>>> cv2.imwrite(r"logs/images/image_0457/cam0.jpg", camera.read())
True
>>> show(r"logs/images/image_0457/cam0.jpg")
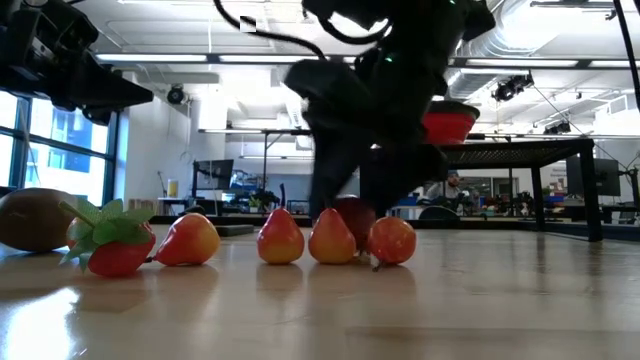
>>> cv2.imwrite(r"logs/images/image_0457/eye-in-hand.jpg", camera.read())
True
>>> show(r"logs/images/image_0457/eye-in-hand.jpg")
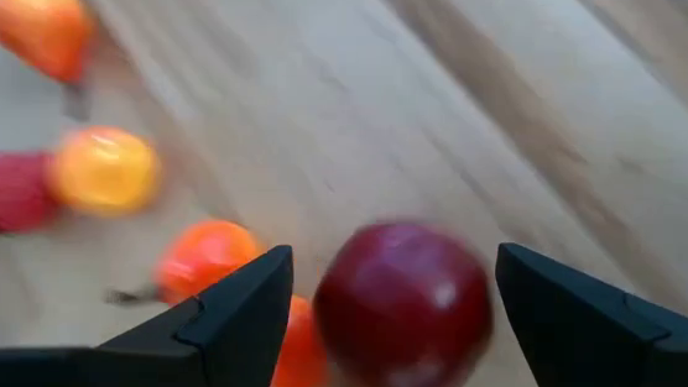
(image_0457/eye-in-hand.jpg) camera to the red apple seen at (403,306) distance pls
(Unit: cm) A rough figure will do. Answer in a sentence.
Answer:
Along the camera's viewing axis, the red apple seen at (403,306) is 10 cm out.
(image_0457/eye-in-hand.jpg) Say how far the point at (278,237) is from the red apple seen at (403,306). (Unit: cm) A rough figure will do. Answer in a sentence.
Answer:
A string stretched from the point at (278,237) to the red apple seen at (403,306) would measure 6 cm.
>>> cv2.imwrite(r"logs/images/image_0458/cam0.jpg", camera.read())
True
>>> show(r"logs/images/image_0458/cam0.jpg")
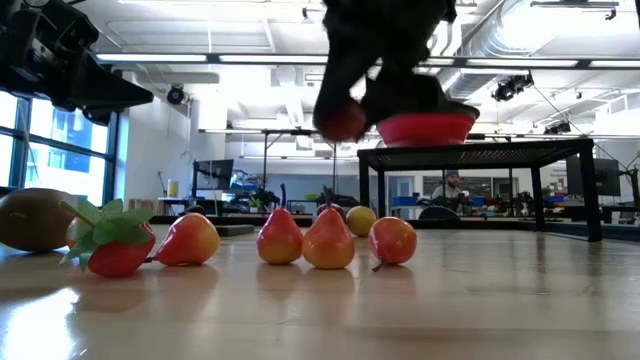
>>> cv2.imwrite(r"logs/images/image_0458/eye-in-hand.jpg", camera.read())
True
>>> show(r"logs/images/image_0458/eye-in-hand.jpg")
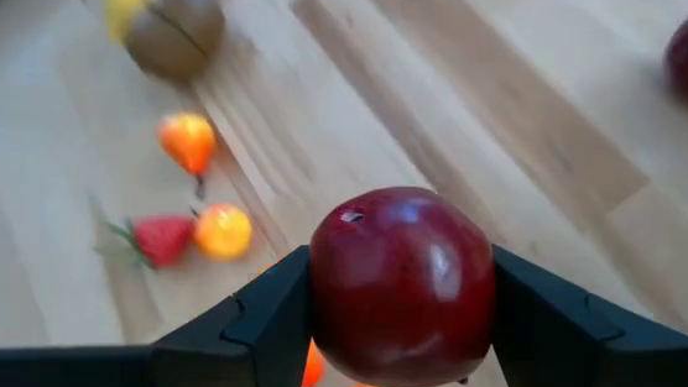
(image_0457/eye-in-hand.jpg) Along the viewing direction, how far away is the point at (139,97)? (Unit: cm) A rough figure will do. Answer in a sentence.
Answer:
Looking through the camera, the point at (139,97) is about 16 cm away.
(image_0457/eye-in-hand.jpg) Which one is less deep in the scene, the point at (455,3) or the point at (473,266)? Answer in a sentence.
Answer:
Between the point at (455,3) and the point at (473,266), the one closer to the camera is the point at (473,266).
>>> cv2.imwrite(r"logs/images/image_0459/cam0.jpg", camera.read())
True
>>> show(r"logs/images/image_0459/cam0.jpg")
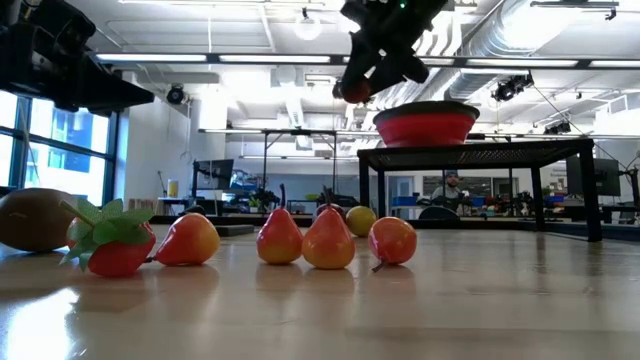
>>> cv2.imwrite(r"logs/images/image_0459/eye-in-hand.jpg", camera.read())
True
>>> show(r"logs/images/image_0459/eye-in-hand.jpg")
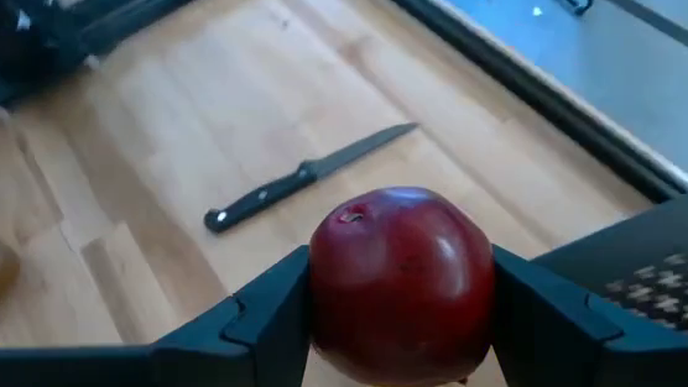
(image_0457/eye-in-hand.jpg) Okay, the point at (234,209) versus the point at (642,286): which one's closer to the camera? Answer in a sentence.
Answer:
Checking the point at (234,209) against the point at (642,286), the one with less depth is the point at (642,286).
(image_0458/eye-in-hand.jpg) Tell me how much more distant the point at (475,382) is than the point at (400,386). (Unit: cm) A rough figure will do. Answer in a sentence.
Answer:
Relative to the point at (400,386), the point at (475,382) is further back by 11 cm.
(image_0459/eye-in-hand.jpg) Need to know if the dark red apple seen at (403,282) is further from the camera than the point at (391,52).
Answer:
Nope.
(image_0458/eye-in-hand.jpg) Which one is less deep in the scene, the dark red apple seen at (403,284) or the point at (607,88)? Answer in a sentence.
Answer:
Between the dark red apple seen at (403,284) and the point at (607,88), the one more in the foreground is the dark red apple seen at (403,284).
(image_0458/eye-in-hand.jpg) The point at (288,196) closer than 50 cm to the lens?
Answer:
Yep.
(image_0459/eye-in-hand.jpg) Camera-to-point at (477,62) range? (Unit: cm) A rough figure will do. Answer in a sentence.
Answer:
Along the camera's viewing axis, the point at (477,62) is 40 cm out.
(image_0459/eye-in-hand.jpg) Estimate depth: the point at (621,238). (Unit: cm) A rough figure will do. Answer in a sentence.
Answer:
Looking through the camera, the point at (621,238) is about 18 cm away.
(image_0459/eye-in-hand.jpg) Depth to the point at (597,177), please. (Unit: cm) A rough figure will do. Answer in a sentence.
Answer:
The point at (597,177) has a depth from the camera of 34 cm.
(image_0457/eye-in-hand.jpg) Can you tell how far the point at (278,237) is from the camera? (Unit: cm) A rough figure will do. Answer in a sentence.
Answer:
The distance from the camera to the point at (278,237) is 14 cm.
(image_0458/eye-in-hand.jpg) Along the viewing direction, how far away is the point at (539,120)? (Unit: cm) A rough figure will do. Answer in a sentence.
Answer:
Relative to the camera, the point at (539,120) sits at a depth of 21 cm.
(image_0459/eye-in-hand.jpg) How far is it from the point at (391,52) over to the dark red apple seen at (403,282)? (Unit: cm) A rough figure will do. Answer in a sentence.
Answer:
A straight line from the point at (391,52) to the dark red apple seen at (403,282) would be 39 cm long.
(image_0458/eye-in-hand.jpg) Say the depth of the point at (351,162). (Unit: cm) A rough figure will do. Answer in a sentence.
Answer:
In camera coordinates, the point at (351,162) has a depth of 24 cm.
